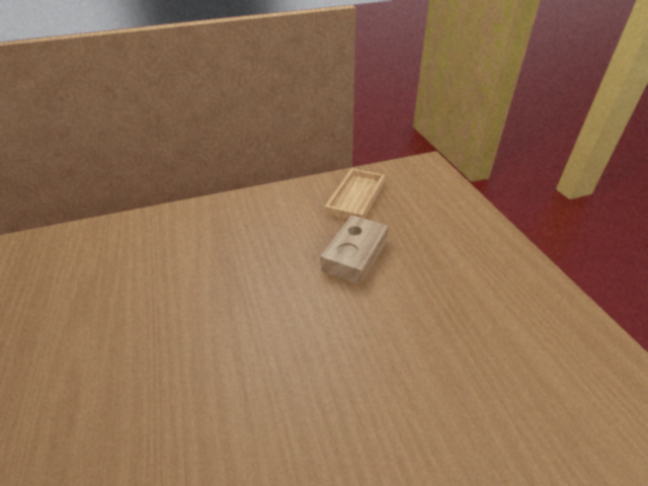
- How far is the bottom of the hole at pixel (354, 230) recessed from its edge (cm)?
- 0.9 centimetres
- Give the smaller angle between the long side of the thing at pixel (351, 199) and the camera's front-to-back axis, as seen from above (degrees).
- 24°
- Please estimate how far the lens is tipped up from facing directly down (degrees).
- 48°
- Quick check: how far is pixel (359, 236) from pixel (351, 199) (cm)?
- 8.6 centimetres
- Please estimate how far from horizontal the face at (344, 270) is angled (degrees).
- 89°
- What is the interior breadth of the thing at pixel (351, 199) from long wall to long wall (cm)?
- 3.8 centimetres
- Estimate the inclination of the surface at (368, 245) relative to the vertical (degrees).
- 89°
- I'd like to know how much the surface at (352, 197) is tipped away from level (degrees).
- 0°
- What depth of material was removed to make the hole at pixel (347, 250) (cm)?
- 0.3 centimetres
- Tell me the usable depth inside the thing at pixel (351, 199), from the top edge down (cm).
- 0.8 centimetres
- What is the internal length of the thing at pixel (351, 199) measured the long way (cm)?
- 7.9 centimetres
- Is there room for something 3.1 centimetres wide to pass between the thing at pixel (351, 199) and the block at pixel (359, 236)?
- no
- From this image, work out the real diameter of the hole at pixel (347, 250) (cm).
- 2.1 centimetres
